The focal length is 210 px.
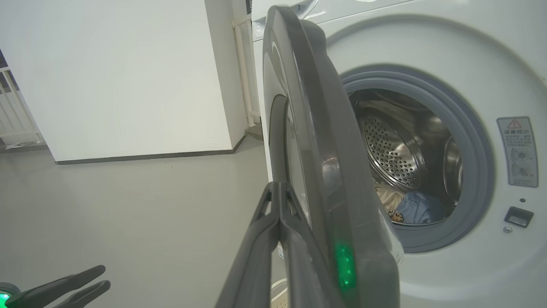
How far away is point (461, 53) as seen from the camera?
23.5cm

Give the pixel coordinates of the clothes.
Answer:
[417, 209]

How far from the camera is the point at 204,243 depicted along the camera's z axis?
3.283ft

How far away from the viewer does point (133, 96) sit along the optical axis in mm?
1654

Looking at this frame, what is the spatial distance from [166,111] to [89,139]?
2.639 ft

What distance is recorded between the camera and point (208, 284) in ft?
2.556

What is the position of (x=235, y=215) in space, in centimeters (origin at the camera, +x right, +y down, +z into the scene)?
(-20.3, 25.0, 117.5)

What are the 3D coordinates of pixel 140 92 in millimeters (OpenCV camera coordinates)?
(-1029, -621, 1631)

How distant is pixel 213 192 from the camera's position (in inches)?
56.22

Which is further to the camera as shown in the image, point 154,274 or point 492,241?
point 154,274

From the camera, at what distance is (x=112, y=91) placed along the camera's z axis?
1.639m

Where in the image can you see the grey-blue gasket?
(478,171)

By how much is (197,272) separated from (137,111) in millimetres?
1471

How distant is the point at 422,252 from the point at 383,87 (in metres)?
0.294

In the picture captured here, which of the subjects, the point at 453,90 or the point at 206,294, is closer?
the point at 453,90

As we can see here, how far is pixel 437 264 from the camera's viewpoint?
343mm

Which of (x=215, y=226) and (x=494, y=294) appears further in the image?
(x=215, y=226)

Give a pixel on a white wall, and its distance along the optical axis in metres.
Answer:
(128, 64), 1.540 metres

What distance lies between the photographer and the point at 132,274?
0.869 metres

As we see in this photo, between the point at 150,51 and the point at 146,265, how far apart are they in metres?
1.431
